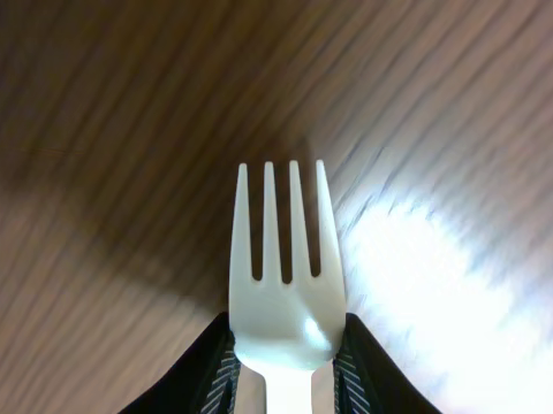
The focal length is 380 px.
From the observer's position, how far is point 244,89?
0.073 metres

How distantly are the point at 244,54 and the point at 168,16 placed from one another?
15 mm

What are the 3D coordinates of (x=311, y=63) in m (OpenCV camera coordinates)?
(0.007, -0.027, 0.070)

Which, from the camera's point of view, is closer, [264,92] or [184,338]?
[264,92]

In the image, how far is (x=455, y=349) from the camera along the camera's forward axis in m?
0.105

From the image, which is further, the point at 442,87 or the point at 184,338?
the point at 184,338

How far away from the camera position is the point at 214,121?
0.075 meters

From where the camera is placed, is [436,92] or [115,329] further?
[115,329]

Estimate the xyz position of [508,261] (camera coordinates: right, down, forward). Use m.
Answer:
(0.058, 0.014, 0.092)

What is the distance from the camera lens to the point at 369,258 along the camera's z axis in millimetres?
91

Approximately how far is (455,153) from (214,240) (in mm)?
57

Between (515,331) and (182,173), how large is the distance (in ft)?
0.325

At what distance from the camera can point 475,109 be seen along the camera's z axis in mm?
75

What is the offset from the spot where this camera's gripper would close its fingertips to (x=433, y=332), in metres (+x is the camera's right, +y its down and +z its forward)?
(0.042, 0.000, 0.007)

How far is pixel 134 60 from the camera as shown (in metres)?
0.070

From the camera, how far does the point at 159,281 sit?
0.093m

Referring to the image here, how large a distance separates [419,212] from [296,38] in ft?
0.153

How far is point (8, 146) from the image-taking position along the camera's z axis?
7.7 centimetres

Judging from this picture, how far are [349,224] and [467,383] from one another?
69 millimetres

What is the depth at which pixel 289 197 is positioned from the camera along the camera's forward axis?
0.080 metres

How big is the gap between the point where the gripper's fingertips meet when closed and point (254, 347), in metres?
0.016

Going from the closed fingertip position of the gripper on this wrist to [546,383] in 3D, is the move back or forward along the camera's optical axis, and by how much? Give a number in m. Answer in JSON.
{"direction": "forward", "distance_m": 0.017}

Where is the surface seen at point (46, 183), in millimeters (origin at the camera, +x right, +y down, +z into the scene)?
(-50, -5, 81)

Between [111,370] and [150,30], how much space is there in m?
0.092

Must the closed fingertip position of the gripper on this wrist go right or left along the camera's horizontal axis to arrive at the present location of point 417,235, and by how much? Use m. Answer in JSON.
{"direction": "right", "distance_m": 0.032}
